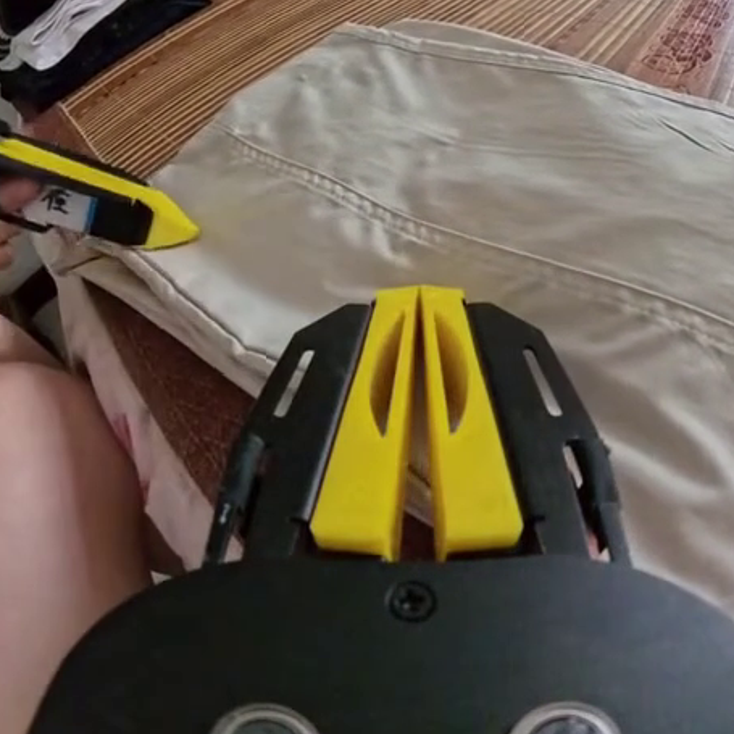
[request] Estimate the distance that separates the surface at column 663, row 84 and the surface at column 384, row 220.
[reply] Around 30.2 cm
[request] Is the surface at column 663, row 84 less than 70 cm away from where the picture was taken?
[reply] Yes
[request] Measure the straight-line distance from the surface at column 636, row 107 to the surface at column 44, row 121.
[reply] Around 83.5 cm
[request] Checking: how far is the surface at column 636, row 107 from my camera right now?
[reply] Around 24.8 cm
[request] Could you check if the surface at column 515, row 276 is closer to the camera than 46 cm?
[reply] Yes
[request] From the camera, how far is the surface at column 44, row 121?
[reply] Around 57.4 cm
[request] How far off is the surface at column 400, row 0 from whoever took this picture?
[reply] Around 47.2 cm
